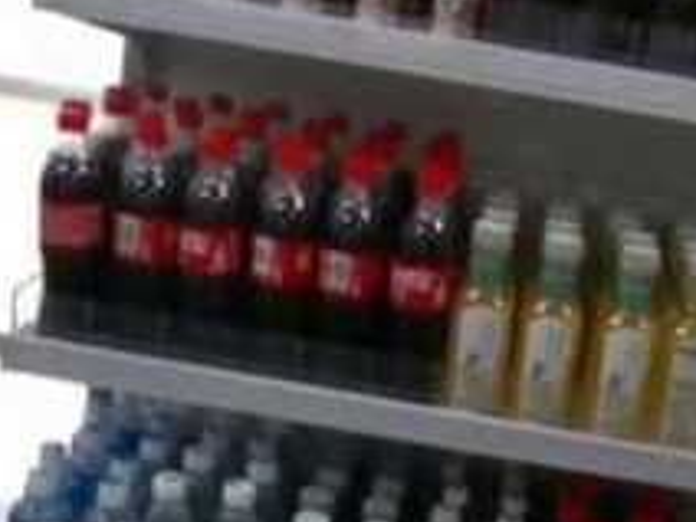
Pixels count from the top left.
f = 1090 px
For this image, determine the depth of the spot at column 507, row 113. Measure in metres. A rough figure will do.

It's roughly 1.34 m from the lens.

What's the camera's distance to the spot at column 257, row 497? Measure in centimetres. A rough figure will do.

Looks like 117 cm.

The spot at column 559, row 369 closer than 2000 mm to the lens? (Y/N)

Y

